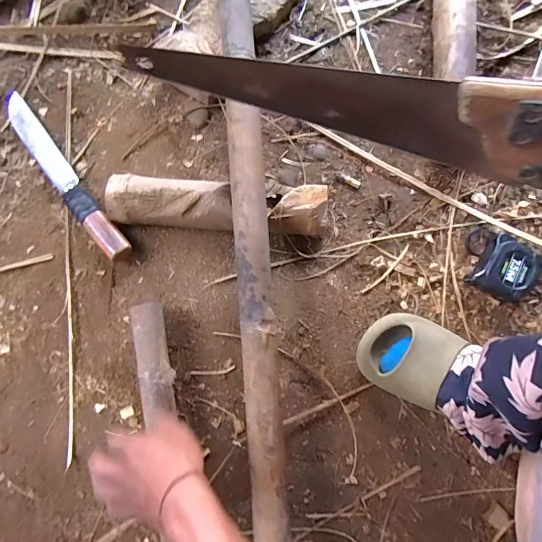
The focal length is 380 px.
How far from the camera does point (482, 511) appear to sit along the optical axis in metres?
0.50

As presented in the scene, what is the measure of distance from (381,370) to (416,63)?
1.663ft

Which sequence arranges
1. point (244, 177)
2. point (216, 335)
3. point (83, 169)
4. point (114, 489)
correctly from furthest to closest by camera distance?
point (83, 169)
point (216, 335)
point (244, 177)
point (114, 489)

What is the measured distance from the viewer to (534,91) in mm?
294

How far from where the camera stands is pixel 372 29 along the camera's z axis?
645mm

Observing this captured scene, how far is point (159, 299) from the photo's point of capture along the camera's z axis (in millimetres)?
560

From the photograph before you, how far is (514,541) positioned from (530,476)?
0.09 meters

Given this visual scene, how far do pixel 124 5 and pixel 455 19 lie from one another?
545 mm

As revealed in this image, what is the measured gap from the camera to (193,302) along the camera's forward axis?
557 mm

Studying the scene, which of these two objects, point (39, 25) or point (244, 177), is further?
point (39, 25)

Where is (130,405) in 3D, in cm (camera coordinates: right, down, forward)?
(-19.7, 18.9, 52.6)

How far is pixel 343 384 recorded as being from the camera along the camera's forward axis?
0.53 metres

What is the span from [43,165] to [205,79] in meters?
0.35

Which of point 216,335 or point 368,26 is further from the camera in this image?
point 368,26

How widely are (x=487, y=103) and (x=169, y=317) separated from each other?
0.46m

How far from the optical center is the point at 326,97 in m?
0.37

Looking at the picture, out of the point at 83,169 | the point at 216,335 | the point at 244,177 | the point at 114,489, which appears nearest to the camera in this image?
the point at 114,489

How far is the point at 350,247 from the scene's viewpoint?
0.57 m

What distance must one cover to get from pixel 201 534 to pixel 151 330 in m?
0.26

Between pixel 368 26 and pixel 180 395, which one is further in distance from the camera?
pixel 368 26

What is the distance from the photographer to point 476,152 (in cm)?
37.4

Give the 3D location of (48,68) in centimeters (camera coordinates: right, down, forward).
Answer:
(-37.4, -34.1, 63.3)

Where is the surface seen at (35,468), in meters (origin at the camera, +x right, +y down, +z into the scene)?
(-0.319, 0.268, 0.509)
